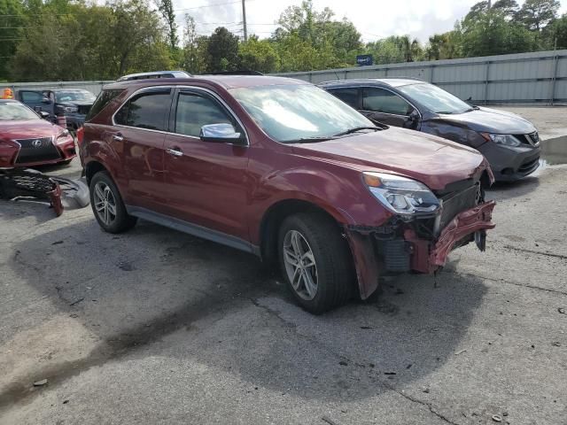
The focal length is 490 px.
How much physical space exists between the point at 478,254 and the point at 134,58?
51.5 metres

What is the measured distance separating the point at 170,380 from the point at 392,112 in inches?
248

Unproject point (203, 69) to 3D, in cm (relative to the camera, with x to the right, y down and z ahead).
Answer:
(-833, -1486, 5069)

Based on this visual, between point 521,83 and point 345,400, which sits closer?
point 345,400

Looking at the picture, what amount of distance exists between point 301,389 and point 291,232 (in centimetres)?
131

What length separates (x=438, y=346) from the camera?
3326 mm

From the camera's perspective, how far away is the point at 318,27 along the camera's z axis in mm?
64625

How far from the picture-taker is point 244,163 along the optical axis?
4.17 meters

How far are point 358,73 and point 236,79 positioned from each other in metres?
28.1

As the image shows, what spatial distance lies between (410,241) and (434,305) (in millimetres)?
823

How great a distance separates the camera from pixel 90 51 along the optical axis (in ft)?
160

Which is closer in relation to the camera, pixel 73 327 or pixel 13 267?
pixel 73 327

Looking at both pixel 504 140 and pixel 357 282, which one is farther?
pixel 504 140

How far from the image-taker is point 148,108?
5391 millimetres

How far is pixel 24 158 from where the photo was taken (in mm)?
9453

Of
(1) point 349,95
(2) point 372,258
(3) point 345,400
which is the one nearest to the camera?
(3) point 345,400

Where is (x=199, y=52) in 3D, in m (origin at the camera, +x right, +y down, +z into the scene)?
(-8.53, -16.29, 49.72)

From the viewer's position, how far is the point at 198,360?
333cm

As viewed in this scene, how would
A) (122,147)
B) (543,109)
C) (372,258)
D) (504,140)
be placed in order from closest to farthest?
1. (372,258)
2. (122,147)
3. (504,140)
4. (543,109)

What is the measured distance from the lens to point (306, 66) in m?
51.5

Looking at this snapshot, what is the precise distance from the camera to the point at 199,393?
297 cm

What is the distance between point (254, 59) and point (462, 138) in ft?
155

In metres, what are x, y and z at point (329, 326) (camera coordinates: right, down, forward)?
(0.34, 0.86, 3.67)
